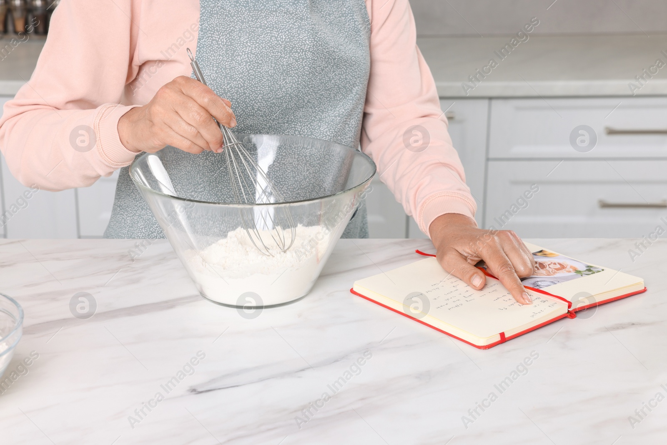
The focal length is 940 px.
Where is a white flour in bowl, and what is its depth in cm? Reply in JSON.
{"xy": [258, 267], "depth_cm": 102.9}
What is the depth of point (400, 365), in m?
0.943
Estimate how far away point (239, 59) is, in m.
1.299
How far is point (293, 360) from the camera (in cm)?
95.0
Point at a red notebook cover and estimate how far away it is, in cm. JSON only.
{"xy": [502, 334], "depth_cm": 98.4}
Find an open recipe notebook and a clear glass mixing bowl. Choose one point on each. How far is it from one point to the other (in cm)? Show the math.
Open recipe notebook: pixel (493, 299), depth ≈ 106.5 cm
Clear glass mixing bowl: pixel (221, 222), depth ≈ 100.3 cm
Difference in the image plane ≈ 31.3 cm
Depth difference = 106.5 - 100.3 = 6.2 cm
Straight-line distance = √(difference in the image plane² + depth difference²) = √(31.3² + 6.2²) = 31.9 cm
